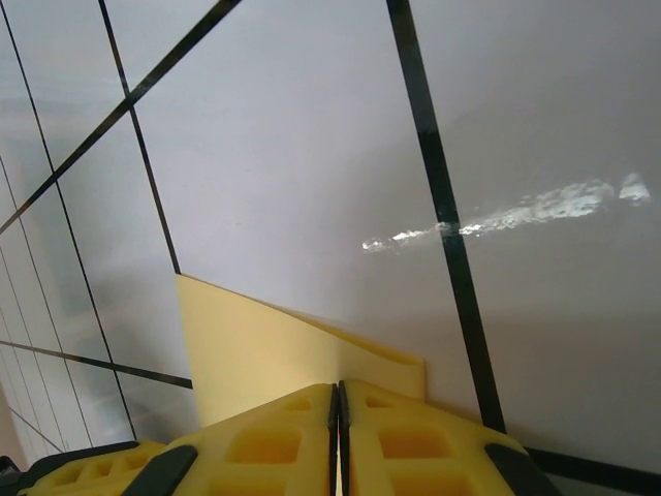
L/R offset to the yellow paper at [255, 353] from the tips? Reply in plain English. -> Probably 2.4 cm left.
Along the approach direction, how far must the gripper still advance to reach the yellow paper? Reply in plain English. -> 2.4 cm ahead.
